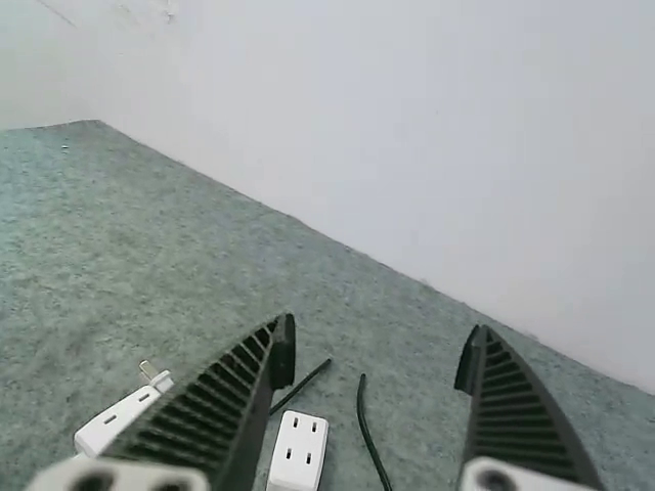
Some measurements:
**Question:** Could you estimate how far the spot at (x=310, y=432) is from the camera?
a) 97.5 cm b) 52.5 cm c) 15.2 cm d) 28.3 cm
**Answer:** d) 28.3 cm

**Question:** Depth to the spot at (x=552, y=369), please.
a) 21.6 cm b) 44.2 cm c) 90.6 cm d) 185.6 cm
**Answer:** b) 44.2 cm

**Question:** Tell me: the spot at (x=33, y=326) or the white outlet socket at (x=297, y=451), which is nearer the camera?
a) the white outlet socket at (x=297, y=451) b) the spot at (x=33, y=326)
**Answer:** a) the white outlet socket at (x=297, y=451)

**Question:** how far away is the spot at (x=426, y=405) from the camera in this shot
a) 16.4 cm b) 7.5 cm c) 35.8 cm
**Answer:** c) 35.8 cm

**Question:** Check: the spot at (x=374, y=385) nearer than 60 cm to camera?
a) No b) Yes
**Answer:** b) Yes

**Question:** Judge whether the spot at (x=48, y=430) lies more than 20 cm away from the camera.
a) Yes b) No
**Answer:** a) Yes

